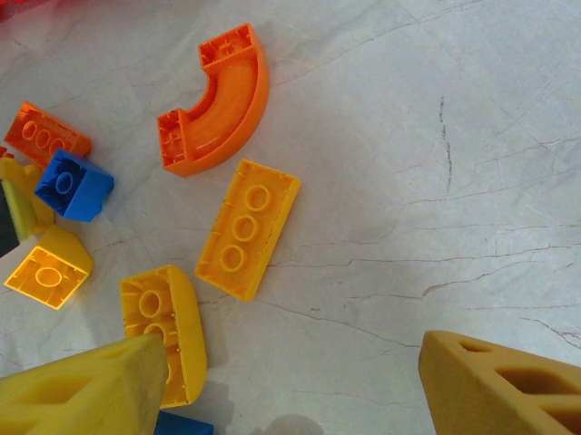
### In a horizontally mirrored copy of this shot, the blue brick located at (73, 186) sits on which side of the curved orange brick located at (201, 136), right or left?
right

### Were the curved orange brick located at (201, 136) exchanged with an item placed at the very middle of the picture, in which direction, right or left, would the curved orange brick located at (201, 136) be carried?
right

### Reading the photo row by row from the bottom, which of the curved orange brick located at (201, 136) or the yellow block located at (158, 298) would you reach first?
the yellow block

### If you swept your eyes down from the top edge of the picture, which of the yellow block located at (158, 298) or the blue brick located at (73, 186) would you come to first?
the blue brick

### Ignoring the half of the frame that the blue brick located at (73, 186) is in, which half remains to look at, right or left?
right

